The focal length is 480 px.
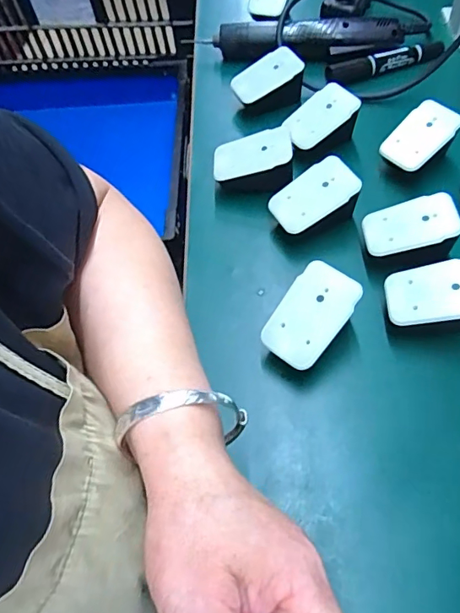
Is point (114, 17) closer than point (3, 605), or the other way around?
point (3, 605)

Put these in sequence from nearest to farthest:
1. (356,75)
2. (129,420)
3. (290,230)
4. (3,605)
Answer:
1. (3,605)
2. (129,420)
3. (290,230)
4. (356,75)

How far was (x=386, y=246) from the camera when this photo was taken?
0.342 meters

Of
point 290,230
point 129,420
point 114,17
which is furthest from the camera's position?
point 114,17

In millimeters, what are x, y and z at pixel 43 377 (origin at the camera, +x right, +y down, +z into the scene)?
(-78, 30, 219)

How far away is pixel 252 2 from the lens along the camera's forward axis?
0.545 metres

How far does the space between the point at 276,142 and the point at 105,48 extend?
66.1cm

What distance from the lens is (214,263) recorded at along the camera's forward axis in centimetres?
39.4

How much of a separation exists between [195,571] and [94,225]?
19.0cm

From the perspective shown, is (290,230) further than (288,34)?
No

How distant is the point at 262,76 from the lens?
18.31 inches

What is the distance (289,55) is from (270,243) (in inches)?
8.11

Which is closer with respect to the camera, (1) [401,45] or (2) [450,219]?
(2) [450,219]

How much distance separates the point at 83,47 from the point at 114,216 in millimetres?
759

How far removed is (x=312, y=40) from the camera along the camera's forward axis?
50.5 cm

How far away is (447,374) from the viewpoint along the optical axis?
0.317 meters

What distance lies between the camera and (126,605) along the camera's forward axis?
22.2 centimetres

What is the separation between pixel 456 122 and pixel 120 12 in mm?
686

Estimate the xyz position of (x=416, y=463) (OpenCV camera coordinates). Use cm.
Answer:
(11.8, 9.8, 28.9)

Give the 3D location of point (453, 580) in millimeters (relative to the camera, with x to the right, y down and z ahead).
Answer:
(124, 150, 253)

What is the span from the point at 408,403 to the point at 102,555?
203 mm

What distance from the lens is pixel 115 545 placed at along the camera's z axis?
21.6cm

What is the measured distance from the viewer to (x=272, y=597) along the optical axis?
0.177m
